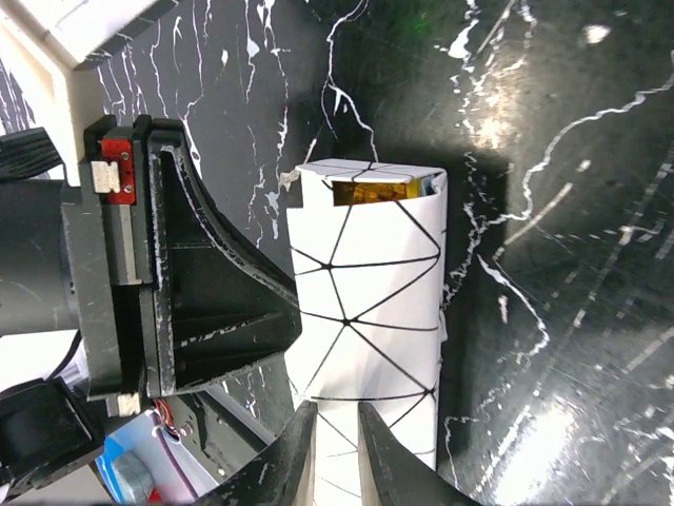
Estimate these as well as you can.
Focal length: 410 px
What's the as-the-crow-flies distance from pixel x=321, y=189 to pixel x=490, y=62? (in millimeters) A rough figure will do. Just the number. 65
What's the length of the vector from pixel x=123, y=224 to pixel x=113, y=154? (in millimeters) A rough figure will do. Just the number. 21
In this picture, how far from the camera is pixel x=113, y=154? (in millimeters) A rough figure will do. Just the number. 117
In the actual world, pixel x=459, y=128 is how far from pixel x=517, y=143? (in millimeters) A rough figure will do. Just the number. 20
